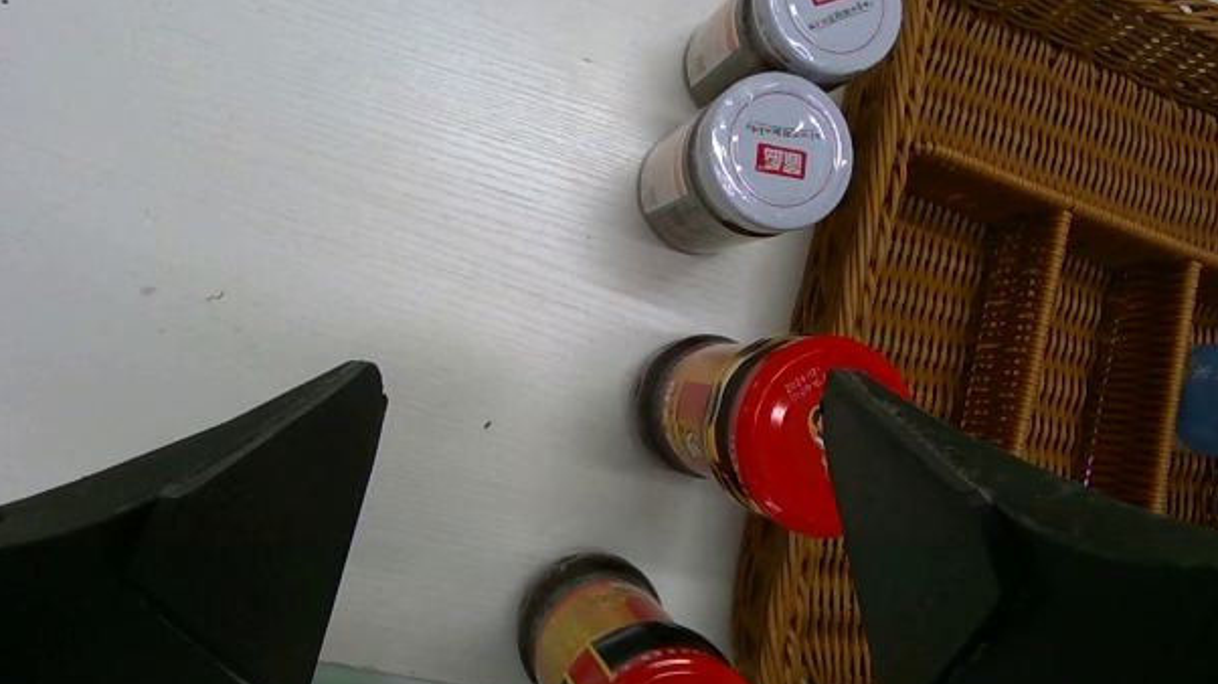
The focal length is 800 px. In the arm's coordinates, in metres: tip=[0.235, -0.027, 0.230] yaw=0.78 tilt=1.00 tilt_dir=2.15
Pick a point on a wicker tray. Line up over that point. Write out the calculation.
Wicker tray: at (1061, 215)
Where the gripper would land: (474, 373)
Offset right in the picture ~ 0.270 m
Offset up in the picture ~ 0.076 m
Picture right, in the arm's axes = (cos(yaw), sin(yaw)) = (cos(0.78), sin(0.78)) = (0.711, 0.703)
Picture up, in the arm's axes = (-sin(yaw), cos(yaw)) = (-0.703, 0.711)
Move = offset right * picture right + offset up * picture up = 0.270 * (0.711, 0.703) + 0.076 * (-0.703, 0.711) = (0.139, 0.244) m
Goal = tip + move = (0.235, -0.027) + (0.139, 0.244) = (0.374, 0.217) m
Length of the move = sqrt(0.139**2 + 0.244**2) = 0.281 m
Lined up before moving (within 0.02 m)? 0.281 >= 0.02, so no
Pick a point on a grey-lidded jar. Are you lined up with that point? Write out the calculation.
Grey-lidded jar: at (814, 15)
Where the gripper would land: (474, 373)
Offset right in the picture ~ 0.117 m
Offset up in the picture ~ 0.140 m
Picture right, in the arm's axes = (cos(yaw), sin(yaw)) = (cos(0.78), sin(0.78)) = (0.711, 0.703)
Picture up, in the arm's axes = (-sin(yaw), cos(yaw)) = (-0.703, 0.711)
Move = offset right * picture right + offset up * picture up = 0.117 * (0.711, 0.703) + 0.140 * (-0.703, 0.711) = (-0.015, 0.182) m
Goal = tip + move = (0.235, -0.027) + (-0.015, 0.182) = (0.220, 0.155) m
Length of the move = sqrt((-0.015)**2 + 0.182**2) = 0.183 m
Lined up (within 0.02 m)? 0.183 >= 0.02, so no
